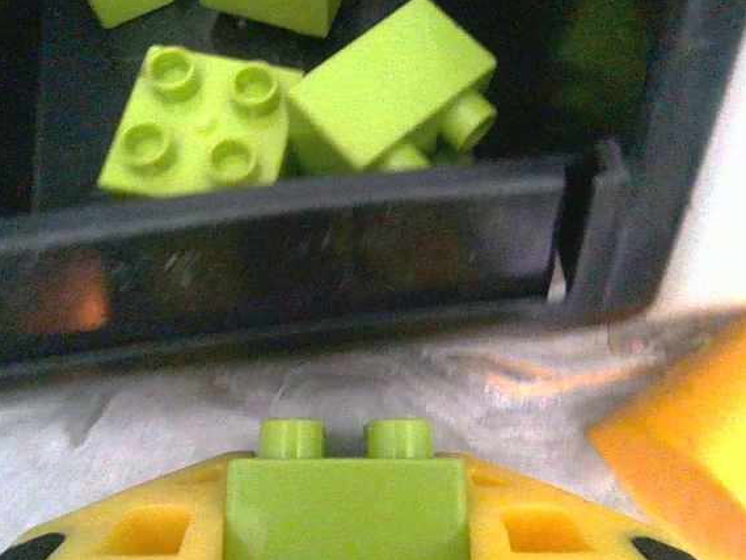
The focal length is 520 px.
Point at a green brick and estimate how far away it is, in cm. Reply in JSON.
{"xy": [345, 521], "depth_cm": 6.4}
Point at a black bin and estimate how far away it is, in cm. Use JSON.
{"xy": [239, 260], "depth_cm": 6.8}
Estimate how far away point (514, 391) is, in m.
0.103
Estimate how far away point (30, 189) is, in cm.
11.0
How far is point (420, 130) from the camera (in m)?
0.084
